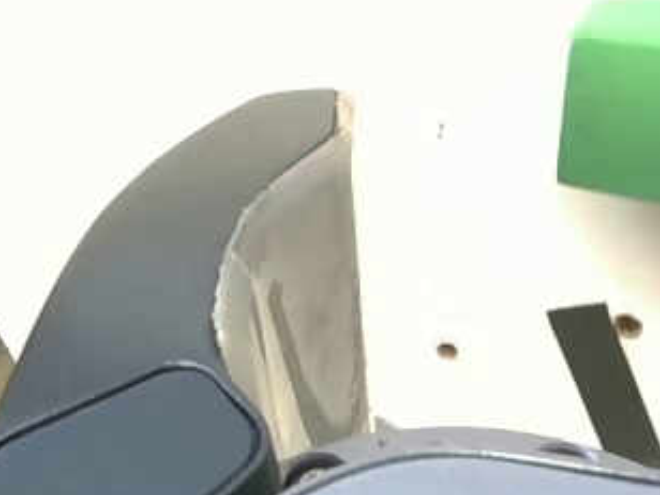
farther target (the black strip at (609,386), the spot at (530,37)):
The black strip at (609,386)
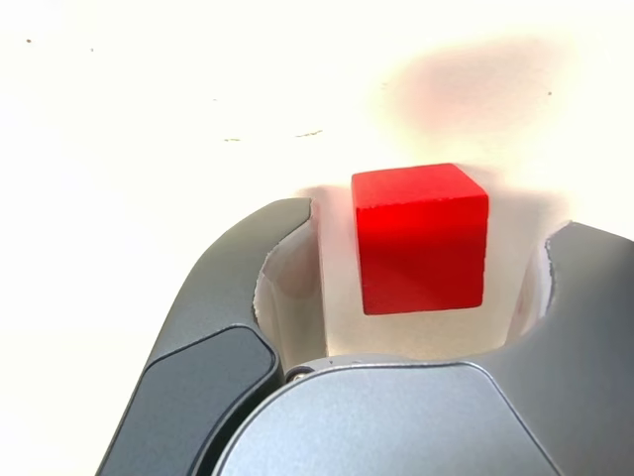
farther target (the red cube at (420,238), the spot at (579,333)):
The red cube at (420,238)
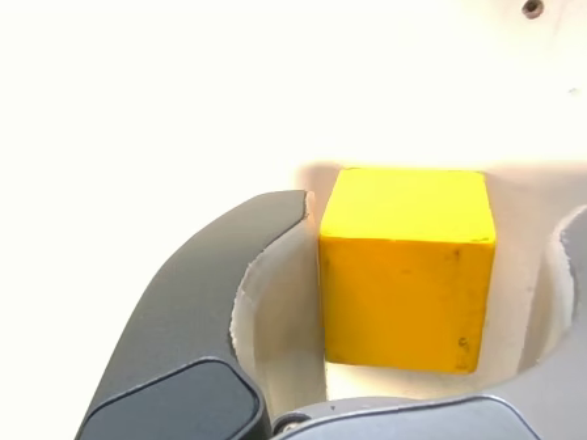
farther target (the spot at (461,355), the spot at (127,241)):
The spot at (127,241)
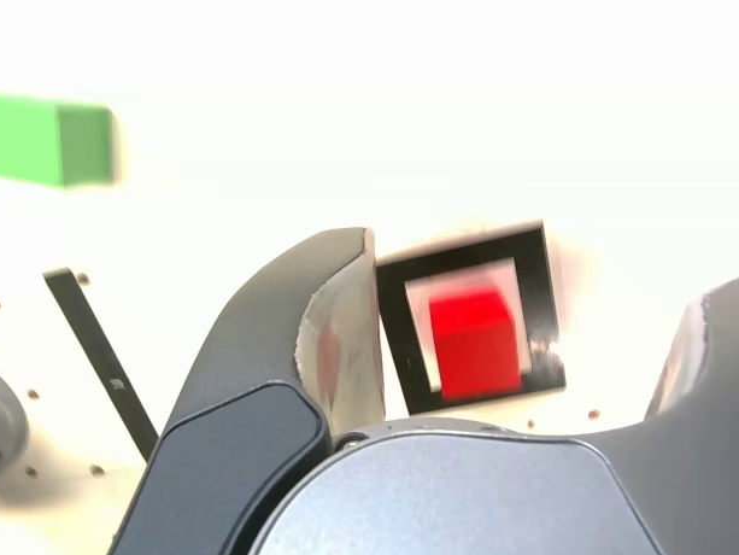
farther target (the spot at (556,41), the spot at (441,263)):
The spot at (441,263)
